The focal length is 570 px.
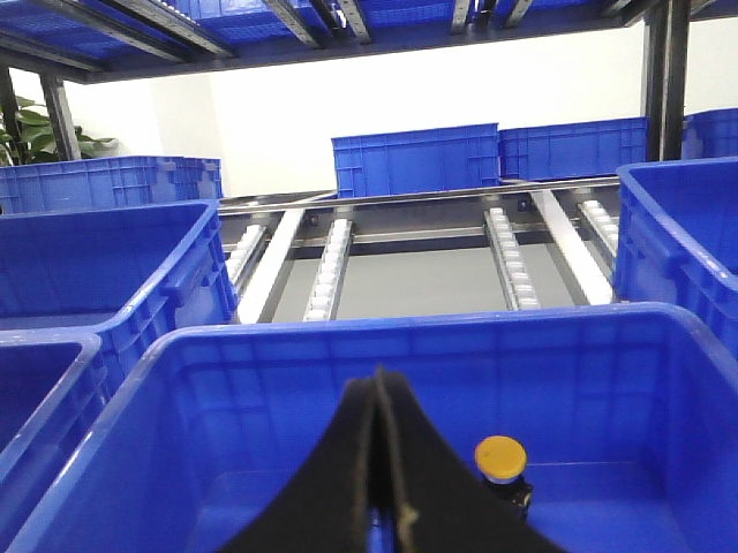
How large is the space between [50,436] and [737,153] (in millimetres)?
1739

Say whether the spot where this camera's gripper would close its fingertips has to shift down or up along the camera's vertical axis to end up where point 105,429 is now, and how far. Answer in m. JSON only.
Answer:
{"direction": "down", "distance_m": 0.081}

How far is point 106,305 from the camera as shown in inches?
34.18

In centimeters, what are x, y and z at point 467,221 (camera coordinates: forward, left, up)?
(114.6, -20.6, 8.4)

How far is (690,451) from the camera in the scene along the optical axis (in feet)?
1.387

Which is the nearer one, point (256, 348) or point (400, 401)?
point (400, 401)

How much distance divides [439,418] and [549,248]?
550 millimetres

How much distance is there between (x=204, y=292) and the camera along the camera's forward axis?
2.346 feet

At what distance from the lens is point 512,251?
94.8 cm

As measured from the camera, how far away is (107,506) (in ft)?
1.239

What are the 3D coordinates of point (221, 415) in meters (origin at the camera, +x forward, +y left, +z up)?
(0.516, 0.130, -0.138)

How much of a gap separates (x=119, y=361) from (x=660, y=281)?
21.58 inches

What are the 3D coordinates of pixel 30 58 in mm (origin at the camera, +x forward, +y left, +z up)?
(1801, 1053, 646)

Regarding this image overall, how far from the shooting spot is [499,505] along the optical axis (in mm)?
71

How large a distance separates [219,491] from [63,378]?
0.589 ft

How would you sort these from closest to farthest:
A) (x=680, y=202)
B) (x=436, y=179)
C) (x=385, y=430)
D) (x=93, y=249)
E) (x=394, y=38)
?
1. (x=385, y=430)
2. (x=680, y=202)
3. (x=93, y=249)
4. (x=436, y=179)
5. (x=394, y=38)

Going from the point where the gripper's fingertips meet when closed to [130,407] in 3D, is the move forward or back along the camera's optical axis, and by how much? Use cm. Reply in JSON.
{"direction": "forward", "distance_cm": 30.0}

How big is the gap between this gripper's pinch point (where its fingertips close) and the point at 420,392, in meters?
0.383

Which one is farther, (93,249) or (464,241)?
(464,241)

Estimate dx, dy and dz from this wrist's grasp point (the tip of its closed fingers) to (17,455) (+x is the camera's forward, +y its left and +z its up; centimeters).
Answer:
(26.0, 23.2, -9.5)

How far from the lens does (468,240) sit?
1.126m

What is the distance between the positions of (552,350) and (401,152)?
3.638 ft

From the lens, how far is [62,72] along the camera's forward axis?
198.2 cm

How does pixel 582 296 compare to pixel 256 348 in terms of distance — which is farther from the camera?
pixel 582 296

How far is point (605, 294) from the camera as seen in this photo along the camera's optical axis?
736mm

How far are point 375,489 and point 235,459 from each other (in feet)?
1.602

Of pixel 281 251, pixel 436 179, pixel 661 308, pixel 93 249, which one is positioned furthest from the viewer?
pixel 436 179
